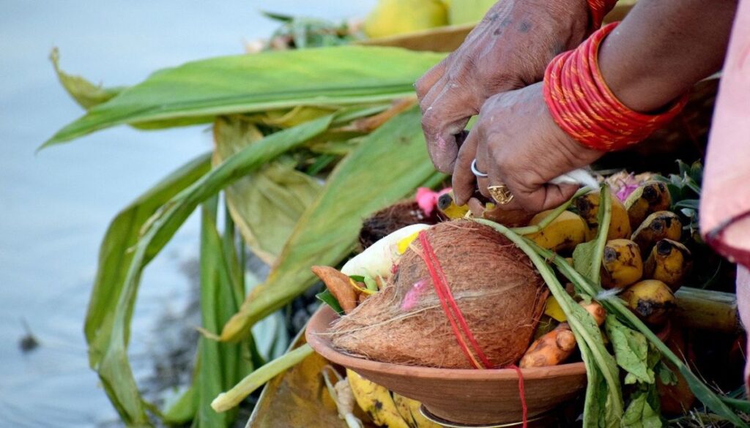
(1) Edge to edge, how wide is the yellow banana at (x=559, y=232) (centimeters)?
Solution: ~2.7 cm.
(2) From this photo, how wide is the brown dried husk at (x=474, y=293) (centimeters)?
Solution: ~8.9 cm.
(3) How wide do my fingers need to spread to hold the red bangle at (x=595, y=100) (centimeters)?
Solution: ~7.0 cm.
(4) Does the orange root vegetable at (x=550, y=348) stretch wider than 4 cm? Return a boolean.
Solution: False
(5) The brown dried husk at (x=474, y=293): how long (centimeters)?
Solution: ~13.5 cm.
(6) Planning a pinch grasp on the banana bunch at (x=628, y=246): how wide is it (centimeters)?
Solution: ~10.4 cm.
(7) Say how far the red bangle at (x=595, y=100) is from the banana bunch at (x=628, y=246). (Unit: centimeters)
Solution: ~14.0 cm.
